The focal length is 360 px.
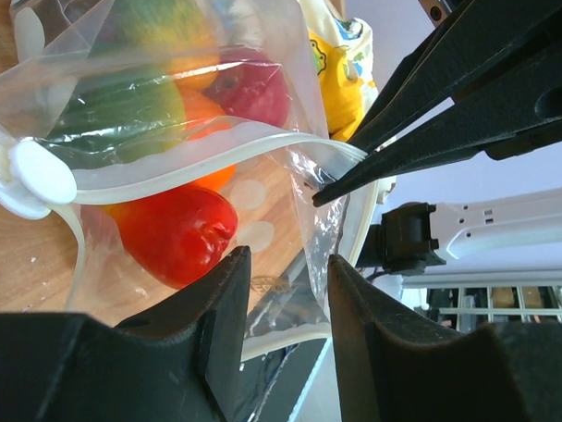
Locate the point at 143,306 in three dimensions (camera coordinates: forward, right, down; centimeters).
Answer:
(24.8, -9.4, 6.6)

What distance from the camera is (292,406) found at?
1.259 ft

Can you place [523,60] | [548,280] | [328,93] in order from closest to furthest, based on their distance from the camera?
[523,60] → [328,93] → [548,280]

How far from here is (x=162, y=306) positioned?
0.284ft

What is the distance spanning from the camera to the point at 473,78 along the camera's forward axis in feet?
0.340

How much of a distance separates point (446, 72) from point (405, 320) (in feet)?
0.236

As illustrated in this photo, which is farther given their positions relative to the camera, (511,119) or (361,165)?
(361,165)

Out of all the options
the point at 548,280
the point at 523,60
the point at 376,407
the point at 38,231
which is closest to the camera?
the point at 376,407

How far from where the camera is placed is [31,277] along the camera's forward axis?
0.633ft

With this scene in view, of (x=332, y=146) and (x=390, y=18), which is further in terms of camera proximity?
(x=390, y=18)

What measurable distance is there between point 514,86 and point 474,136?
0.016 metres

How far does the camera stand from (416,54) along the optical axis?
0.480ft

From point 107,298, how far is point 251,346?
10.0cm

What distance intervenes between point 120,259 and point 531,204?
1.313ft

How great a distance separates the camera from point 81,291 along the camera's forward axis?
0.215 metres

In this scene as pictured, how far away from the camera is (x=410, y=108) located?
0.111 meters

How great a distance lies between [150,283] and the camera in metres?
0.254

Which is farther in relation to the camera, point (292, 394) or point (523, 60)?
point (292, 394)

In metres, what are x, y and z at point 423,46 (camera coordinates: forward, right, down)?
(0.145, 0.058, -0.067)

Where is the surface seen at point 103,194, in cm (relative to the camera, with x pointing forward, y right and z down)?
(9.2, -4.5, -0.4)

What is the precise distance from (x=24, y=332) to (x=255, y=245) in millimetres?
338

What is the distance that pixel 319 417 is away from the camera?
43.4 centimetres

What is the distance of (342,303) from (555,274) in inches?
27.68
